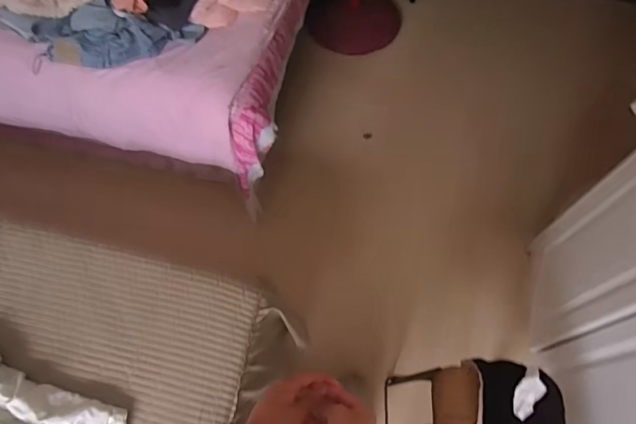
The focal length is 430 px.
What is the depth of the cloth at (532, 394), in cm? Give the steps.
Opposite edges: (540, 371), (513, 414)
Physical size ≈ 10.9 cm
Size in the image = √((540 − 513)² + (414 − 371)²) = 51 px
Distance from the camera = focal length × physical size / size in the image = 430 × 10.9 / 51 = 91.9 cm
